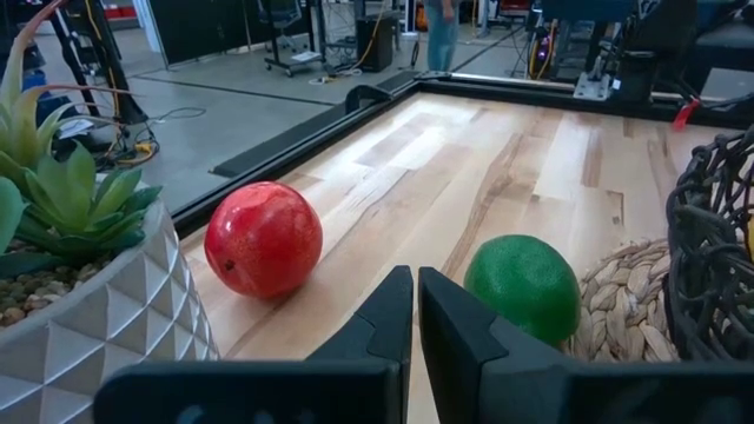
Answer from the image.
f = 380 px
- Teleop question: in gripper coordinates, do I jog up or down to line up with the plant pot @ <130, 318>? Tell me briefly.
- It's down.
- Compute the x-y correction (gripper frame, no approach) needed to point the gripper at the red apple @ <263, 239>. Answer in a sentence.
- It's 8.6 cm left and 4.3 cm down in the gripper's frame.
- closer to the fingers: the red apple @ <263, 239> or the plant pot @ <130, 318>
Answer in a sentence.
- The fingertips lie closer to one of the red apple @ <263, 239> and the plant pot @ <130, 318>: the plant pot.
